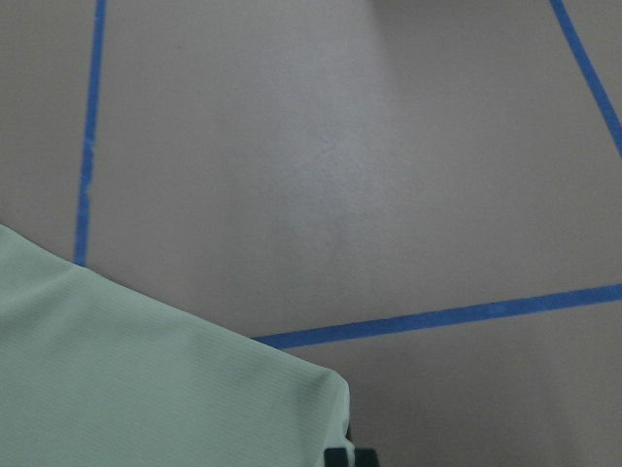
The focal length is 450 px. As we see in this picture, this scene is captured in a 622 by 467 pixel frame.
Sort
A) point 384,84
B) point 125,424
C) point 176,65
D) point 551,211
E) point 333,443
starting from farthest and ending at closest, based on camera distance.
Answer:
point 176,65 → point 384,84 → point 551,211 → point 125,424 → point 333,443

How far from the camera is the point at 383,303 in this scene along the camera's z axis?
29.6 centimetres

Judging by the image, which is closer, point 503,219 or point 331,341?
point 331,341

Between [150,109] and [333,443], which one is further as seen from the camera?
[150,109]

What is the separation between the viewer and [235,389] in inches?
11.18

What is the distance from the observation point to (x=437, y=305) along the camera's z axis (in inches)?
11.52

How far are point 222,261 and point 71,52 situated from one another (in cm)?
25.4

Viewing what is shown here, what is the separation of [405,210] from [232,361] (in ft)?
0.512

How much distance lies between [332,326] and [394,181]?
114mm

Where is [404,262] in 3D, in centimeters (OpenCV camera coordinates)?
(6.3, 2.0, 30.5)

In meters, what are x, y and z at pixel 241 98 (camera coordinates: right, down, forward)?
(-0.058, -0.109, 0.367)

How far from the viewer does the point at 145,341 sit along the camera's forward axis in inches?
11.80

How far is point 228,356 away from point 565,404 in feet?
0.678

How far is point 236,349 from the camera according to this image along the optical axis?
0.959 feet

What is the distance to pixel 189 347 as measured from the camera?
29.6 centimetres

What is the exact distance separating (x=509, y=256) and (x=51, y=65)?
412 mm

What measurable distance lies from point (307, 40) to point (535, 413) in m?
0.326

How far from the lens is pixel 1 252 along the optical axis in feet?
1.096

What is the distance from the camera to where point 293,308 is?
0.984 feet

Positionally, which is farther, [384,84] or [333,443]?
[384,84]

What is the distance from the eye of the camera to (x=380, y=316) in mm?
293

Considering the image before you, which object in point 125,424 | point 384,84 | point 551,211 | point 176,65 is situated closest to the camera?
point 125,424

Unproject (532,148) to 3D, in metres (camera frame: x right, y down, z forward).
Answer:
(0.161, -0.061, 0.328)
